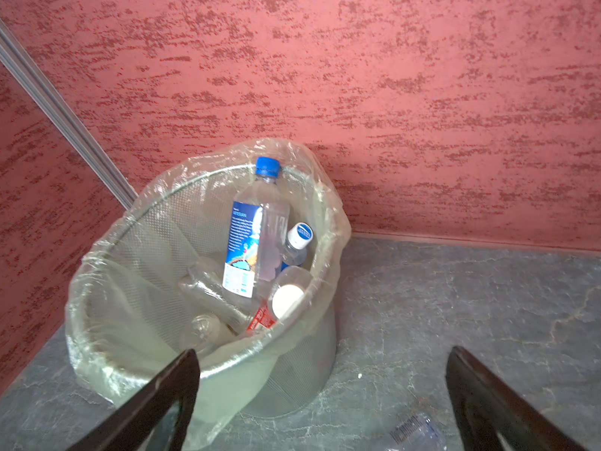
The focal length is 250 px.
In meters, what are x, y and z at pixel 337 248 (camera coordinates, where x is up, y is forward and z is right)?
(-0.021, 0.242, 0.036)

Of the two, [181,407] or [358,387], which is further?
[358,387]

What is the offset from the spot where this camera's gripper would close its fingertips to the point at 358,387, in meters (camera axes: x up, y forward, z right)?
(-0.195, 0.311, 0.088)

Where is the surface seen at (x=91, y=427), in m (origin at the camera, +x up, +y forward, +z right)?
(-0.313, 0.458, -0.344)

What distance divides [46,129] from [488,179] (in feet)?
3.078

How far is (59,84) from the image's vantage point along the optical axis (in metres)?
0.578

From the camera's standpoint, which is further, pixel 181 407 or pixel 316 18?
pixel 316 18

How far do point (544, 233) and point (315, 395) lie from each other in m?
0.541

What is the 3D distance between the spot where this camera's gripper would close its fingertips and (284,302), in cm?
13.9

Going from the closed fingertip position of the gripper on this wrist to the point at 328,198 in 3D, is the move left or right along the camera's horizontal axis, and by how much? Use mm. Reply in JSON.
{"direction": "right", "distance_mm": 25}

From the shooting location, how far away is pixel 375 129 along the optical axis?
17.12 inches

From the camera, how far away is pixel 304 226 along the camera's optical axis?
36.4 cm

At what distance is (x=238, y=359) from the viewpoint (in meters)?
0.189

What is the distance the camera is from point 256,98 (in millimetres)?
459

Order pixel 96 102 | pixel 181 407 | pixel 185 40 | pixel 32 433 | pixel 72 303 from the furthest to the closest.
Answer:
pixel 96 102 > pixel 32 433 > pixel 185 40 > pixel 72 303 > pixel 181 407

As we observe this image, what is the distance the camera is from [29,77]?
21.87 inches

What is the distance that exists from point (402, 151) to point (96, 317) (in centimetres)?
47.1

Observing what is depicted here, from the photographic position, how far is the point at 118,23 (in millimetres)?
441

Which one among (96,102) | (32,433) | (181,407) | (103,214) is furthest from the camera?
(103,214)

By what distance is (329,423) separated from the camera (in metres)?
0.387

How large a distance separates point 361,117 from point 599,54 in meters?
0.307

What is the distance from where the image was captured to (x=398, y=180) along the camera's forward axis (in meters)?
0.495

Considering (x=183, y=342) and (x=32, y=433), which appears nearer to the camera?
(x=183, y=342)

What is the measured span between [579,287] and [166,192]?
703 millimetres

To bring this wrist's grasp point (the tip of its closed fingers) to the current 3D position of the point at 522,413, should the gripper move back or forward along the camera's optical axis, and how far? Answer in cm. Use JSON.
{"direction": "back", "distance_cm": 3.5}

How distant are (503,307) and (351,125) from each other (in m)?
0.411

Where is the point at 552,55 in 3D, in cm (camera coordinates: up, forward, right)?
(20.7, 30.0, 33.0)
